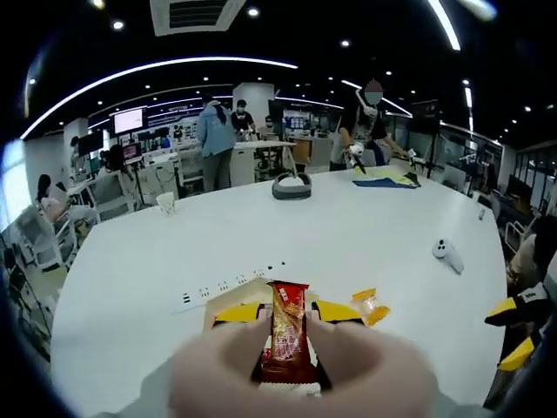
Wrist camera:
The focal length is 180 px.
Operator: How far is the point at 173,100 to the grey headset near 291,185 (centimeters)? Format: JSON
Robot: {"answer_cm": 544.1}
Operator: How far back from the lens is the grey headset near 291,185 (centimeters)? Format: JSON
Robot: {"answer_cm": 75.9}
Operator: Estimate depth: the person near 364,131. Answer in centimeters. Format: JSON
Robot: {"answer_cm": 127.7}
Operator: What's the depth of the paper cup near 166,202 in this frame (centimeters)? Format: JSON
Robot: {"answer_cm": 59.0}
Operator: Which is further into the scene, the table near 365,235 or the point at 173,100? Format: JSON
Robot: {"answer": "point at 173,100"}
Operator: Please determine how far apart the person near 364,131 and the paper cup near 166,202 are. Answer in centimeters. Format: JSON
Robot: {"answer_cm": 143.5}
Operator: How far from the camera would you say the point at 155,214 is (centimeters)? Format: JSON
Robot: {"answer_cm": 62.3}
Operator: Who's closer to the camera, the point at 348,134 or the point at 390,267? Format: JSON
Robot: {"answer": "point at 390,267"}
